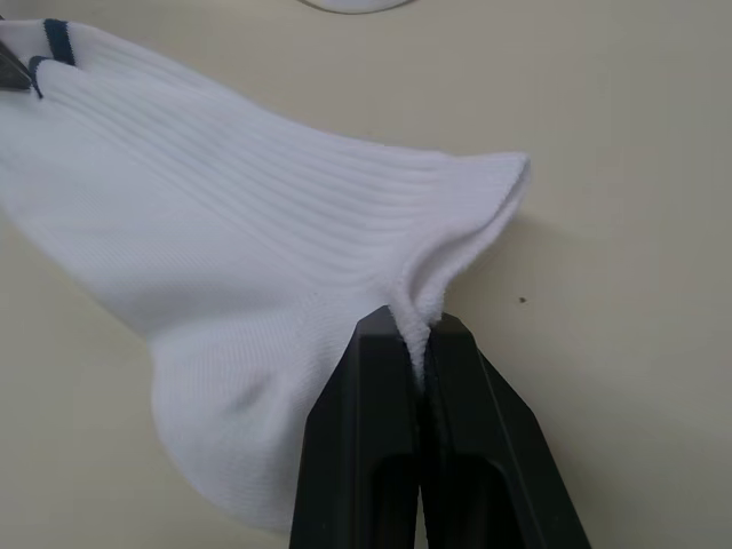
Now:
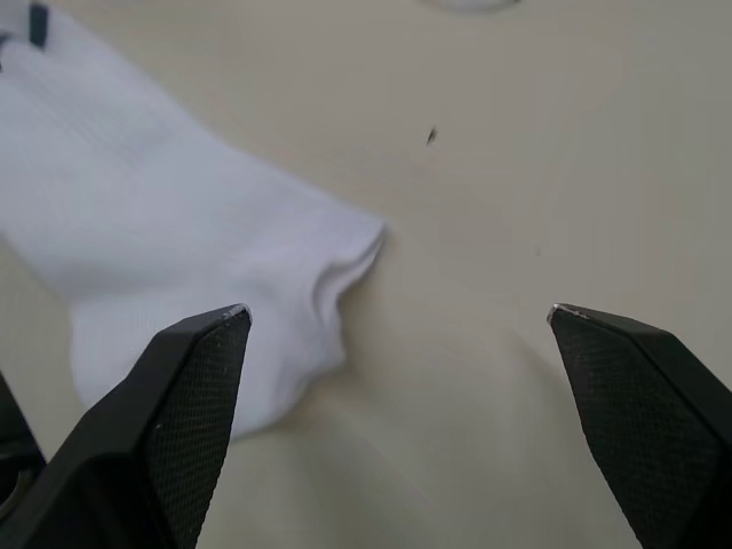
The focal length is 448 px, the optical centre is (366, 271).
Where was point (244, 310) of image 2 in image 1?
on the gripper
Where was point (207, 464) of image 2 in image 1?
on the gripper
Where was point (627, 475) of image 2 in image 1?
on the gripper
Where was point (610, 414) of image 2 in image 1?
on the gripper
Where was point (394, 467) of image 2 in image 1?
out of view
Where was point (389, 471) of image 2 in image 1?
out of view
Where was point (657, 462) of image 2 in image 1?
on the gripper
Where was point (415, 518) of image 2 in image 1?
out of view
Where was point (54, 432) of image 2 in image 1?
out of view
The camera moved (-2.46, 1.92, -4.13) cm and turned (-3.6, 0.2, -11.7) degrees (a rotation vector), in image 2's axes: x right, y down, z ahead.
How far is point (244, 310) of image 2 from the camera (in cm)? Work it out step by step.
In image 1: it moves with the camera, so can't triangulate
Estimated depth: about 10.1 cm
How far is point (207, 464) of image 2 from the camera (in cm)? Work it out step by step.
In image 1: it moves with the camera, so can't triangulate
Estimated depth: about 7.5 cm
